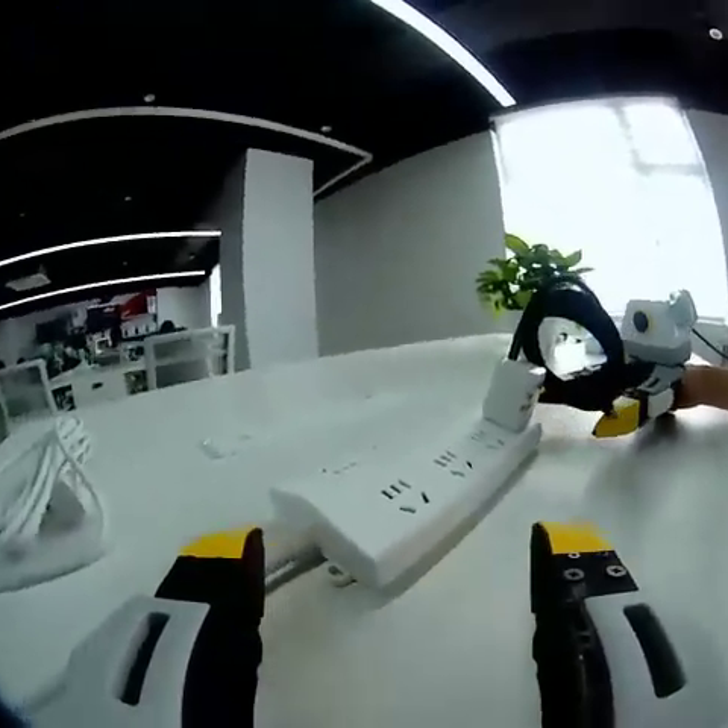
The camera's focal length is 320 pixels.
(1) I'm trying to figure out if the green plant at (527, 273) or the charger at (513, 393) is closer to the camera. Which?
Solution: The charger is nearer the lens.
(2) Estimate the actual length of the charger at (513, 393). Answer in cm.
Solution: My estimate is 5.7 centimetres.
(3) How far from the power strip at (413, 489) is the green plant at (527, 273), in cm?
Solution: Roughly 85.9 centimetres.
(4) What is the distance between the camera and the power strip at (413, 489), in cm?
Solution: That's 16.1 centimetres.
